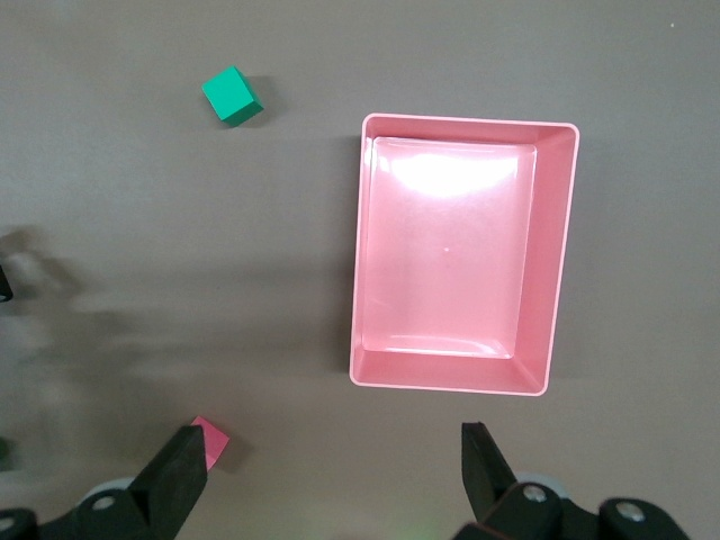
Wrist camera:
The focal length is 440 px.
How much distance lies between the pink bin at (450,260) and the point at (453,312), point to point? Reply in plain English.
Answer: I'd say 75mm.
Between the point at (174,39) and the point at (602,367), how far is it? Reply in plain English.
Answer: Straight line: 743mm.
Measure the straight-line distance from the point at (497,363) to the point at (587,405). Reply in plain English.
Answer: 158mm or so.
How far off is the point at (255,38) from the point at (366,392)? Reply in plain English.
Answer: My estimate is 510mm.
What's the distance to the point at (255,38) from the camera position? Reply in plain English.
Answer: Roughly 566mm.
